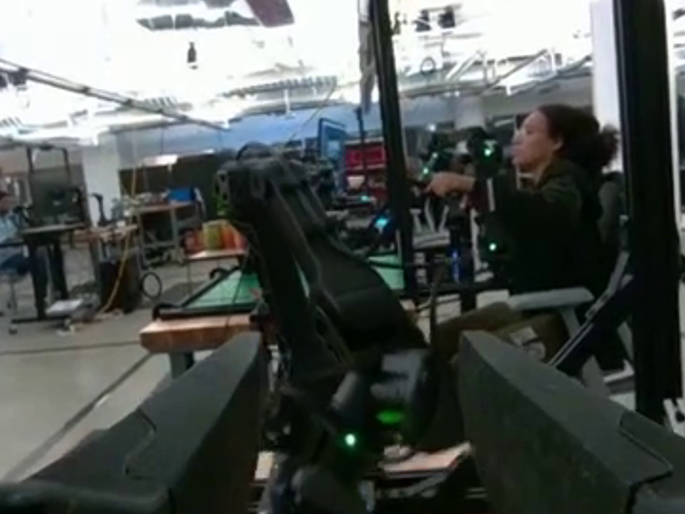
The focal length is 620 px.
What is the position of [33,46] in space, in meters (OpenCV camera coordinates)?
(-2.504, -1.701, 4.825)

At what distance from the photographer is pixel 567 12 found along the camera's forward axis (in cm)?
489.7

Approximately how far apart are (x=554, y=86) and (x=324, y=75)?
1.907 meters

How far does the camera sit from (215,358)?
0.295ft

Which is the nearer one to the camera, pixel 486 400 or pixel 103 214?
pixel 486 400

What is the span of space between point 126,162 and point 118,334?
1.553 m

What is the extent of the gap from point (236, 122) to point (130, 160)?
100.3 cm

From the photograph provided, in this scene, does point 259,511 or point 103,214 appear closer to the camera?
point 259,511

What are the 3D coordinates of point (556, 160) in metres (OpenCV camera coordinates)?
(0.680, -0.307, 1.996)

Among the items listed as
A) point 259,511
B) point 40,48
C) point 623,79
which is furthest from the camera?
point 40,48

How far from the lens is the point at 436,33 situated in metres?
4.953

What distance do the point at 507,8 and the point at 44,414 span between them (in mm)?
4366

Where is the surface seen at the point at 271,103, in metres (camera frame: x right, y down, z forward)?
(-0.614, -1.302, 5.210)

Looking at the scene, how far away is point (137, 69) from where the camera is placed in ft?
16.703

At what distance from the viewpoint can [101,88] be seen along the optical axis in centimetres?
507.0

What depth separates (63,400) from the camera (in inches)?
135.19

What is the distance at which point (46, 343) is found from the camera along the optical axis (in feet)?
15.269

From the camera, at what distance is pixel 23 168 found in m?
5.223

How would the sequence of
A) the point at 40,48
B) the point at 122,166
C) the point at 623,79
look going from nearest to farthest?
the point at 623,79
the point at 40,48
the point at 122,166

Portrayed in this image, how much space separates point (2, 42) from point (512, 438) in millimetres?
5486

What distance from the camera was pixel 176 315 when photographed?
1.829m

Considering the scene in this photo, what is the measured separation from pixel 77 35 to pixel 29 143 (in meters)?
1.008

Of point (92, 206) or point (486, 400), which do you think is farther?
point (92, 206)
